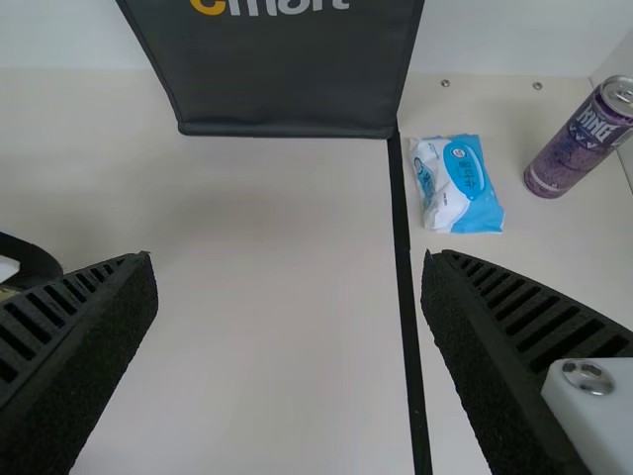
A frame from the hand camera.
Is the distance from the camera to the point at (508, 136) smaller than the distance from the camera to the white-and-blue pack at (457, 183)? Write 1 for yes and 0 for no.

0

